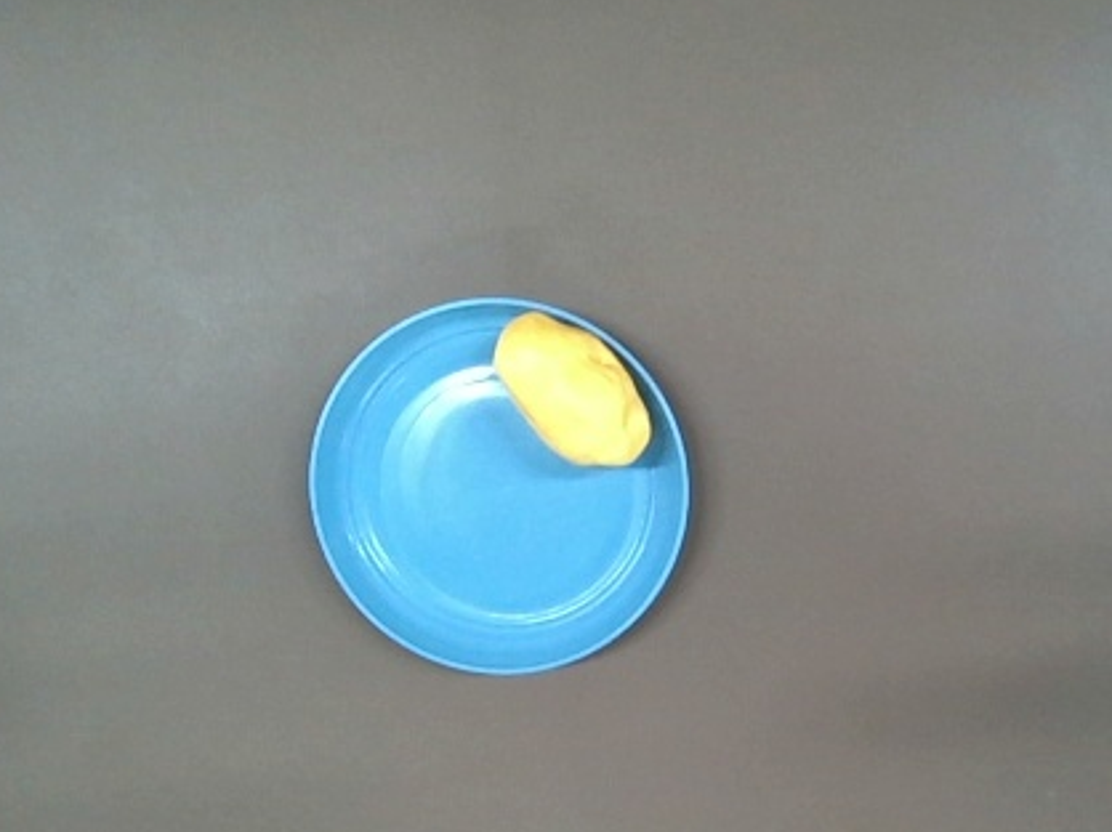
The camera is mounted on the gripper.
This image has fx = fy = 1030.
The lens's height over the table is 561 millimeters.
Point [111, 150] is 0 millimeters above the table.
